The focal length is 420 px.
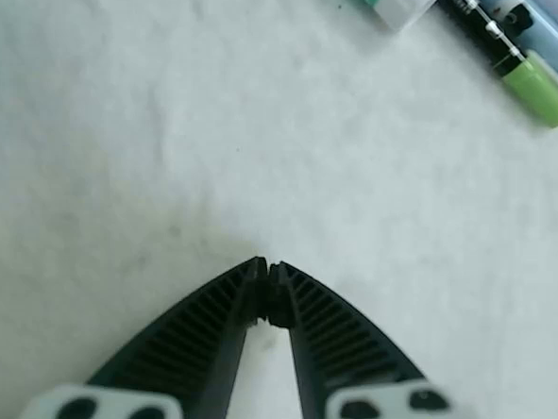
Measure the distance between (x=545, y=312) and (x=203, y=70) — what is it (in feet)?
0.460

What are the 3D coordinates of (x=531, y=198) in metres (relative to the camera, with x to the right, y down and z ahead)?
(0.087, -0.004, 0.146)

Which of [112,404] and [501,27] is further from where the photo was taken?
[501,27]

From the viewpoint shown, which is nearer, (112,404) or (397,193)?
(112,404)

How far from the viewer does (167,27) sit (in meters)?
0.138

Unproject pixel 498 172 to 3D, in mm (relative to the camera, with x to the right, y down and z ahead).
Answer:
(75, -13, 145)

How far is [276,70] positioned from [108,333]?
0.320 feet

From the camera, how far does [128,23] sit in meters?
0.137

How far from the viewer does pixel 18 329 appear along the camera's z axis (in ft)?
0.417

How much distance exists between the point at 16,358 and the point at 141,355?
0.060 metres

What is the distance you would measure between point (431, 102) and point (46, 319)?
0.140 m

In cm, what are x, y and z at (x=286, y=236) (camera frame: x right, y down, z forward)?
(0.2, 0.9, 13.7)

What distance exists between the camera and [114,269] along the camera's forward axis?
131 millimetres

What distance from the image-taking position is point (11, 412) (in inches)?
4.93

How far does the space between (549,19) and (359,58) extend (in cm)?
7.0

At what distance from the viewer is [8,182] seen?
130mm

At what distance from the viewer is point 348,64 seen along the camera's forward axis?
0.143 metres

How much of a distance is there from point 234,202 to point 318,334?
0.054 meters

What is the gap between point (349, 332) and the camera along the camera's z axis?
9.8 cm

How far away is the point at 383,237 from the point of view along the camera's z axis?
14.0 cm

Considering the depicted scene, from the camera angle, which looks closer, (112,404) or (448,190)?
(112,404)
